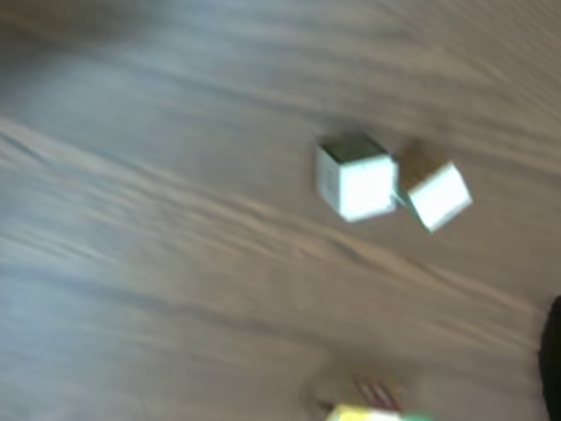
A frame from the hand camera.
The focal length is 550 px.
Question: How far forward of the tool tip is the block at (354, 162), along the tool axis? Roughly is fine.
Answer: In the pointing direction, the distance still to close between the jaws and the block at (354, 162) is 17 centimeters.

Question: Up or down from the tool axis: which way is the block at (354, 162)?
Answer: In the tool frame, the vertical direction toward the block at (354, 162) is down.

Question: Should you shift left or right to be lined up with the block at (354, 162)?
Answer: From the hand's current position, the block at (354, 162) is to the right.

